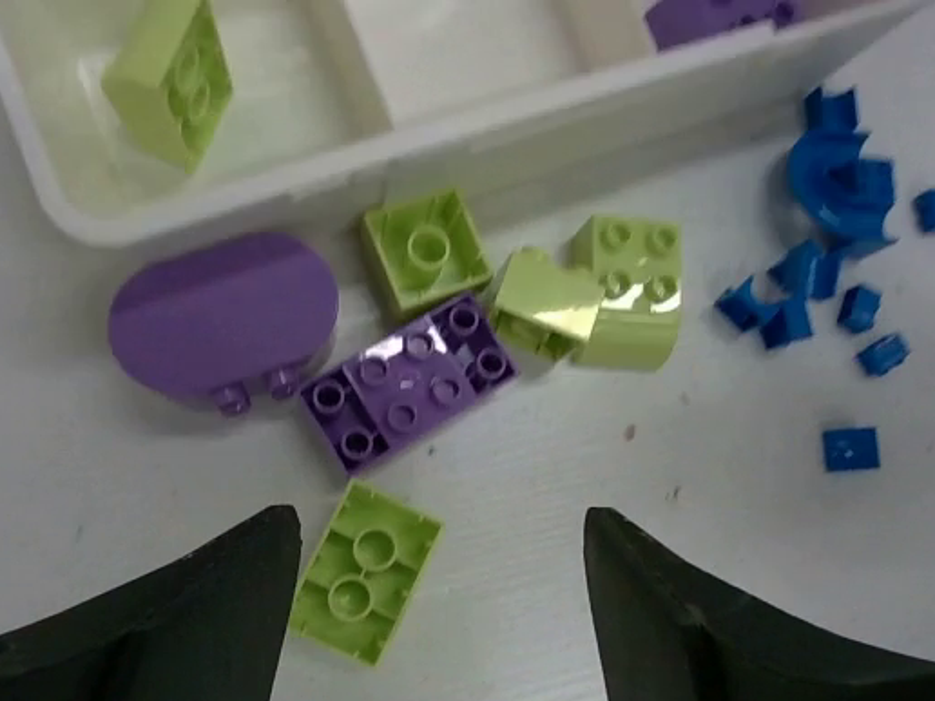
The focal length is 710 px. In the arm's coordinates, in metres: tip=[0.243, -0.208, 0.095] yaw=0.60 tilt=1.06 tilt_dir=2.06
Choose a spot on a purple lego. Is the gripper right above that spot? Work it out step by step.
Purple lego: at (412, 381)
Spot straight below the gripper: (415, 533)
Offset right in the image ≈ -0.002 m
Offset up in the image ≈ 0.047 m
Image right, in the arm's axes = (cos(yaw), sin(yaw)) = (cos(0.60), sin(0.60)) = (0.825, 0.565)
Image up, in the arm's axes = (-sin(yaw), cos(yaw)) = (-0.565, 0.825)
Move = offset right × image right + offset up × image up = -0.002 × (0.825, 0.565) + 0.047 × (-0.565, 0.825) = (-0.028, 0.038) m
New position = tip + move = (0.243, -0.208) + (-0.028, 0.038) = (0.215, -0.170) m
Distance to move = √((-0.028)² + 0.038²) = 0.047 m
Lined up (within 0.02 m)? 0.047 ≥ 0.02, so no
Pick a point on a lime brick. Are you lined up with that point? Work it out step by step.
Lime brick: at (372, 556)
Spot straight below the gripper: (415, 533)
Offset right in the image ≈ -0.013 m
Offset up in the image ≈ -0.007 m
Image right, in the arm's axes = (cos(yaw), sin(yaw)) = (cos(0.60), sin(0.60)) = (0.825, 0.565)
Image up, in the arm's axes = (-sin(yaw), cos(yaw)) = (-0.565, 0.825)
Move = offset right × image right + offset up × image up = -0.013 × (0.825, 0.565) + (-0.007) × (-0.565, 0.825) = (-0.007, -0.013) m
New position = tip + move = (0.243, -0.208) + (-0.007, -0.013) = (0.236, -0.221) m
Distance to move = √((-0.007)² + (-0.013)²) = 0.015 m
Lined up (within 0.02 m)? 0.015 < 0.02, so yes
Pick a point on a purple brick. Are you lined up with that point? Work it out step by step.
Purple brick: at (678, 31)
Spot straight below the gripper: (415, 533)
Offset right in the image ≈ 0.093 m
Offset up in the image ≈ 0.180 m
Image right, in the arm's axes = (cos(yaw), sin(yaw)) = (cos(0.60), sin(0.60)) = (0.825, 0.565)
Image up, in the arm's axes = (-sin(yaw), cos(yaw)) = (-0.565, 0.825)
Move = offset right × image right + offset up × image up = 0.093 × (0.825, 0.565) + 0.180 × (-0.565, 0.825) = (-0.025, 0.201) m
New position = tip + move = (0.243, -0.208) + (-0.025, 0.201) = (0.218, -0.007) m
Distance to move = √((-0.025)² + 0.201²) = 0.203 m
Lined up (within 0.02 m)? 0.203 ≥ 0.02, so no
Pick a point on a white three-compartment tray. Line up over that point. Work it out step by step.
White three-compartment tray: at (368, 100)
Spot straight below the gripper: (415, 533)
Offset right in the image ≈ -0.018 m
Offset up in the image ≈ 0.136 m
Image right, in the arm's axes = (cos(yaw), sin(yaw)) = (cos(0.60), sin(0.60)) = (0.825, 0.565)
Image up, in the arm's axes = (-sin(yaw), cos(yaw)) = (-0.565, 0.825)
Move = offset right × image right + offset up × image up = -0.018 × (0.825, 0.565) + 0.136 × (-0.565, 0.825) = (-0.092, 0.102) m
New position = tip + move = (0.243, -0.208) + (-0.092, 0.102) = (0.151, -0.106) m
Distance to move = √((-0.092)² + 0.102²) = 0.137 m
Lined up to begin with (within 0.02 m)? 0.137 ≥ 0.02, so no
